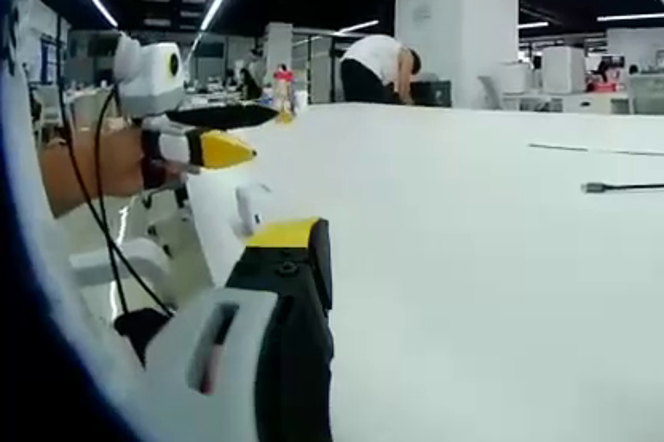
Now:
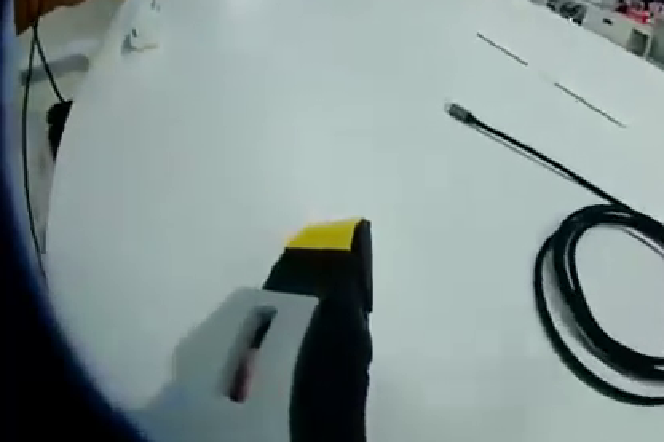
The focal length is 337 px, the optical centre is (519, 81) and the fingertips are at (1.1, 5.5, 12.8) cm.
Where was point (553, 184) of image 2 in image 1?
out of view
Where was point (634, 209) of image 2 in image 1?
out of view
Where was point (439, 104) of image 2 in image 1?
[575, 189]
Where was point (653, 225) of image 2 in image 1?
out of view
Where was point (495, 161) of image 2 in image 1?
[644, 205]
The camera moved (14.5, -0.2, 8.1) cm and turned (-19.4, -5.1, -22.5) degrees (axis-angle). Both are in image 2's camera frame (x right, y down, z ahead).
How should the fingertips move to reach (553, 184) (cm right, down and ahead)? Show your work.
In image 1: out of view, so can't triangulate
Estimated depth ≈ 26.3 cm
Right of the camera ≈ 2.7 cm
Down from the camera ≈ 8.3 cm
Offset = (right, down, depth) - fingertips = (2.7, 8.3, 26.3) - (1.1, 5.5, 12.8) = (1.6, 2.8, 13.5) cm
Between the fingers? no
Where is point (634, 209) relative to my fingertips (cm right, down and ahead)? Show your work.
In image 1: out of view, so can't triangulate
Estimated depth ≈ 24.8 cm
Right of the camera ≈ 9.3 cm
Down from the camera ≈ 10.4 cm
Offset = (right, down, depth) - fingertips = (9.3, 10.4, 24.8) - (1.1, 5.5, 12.8) = (8.2, 4.9, 12.0) cm
Between the fingers? no
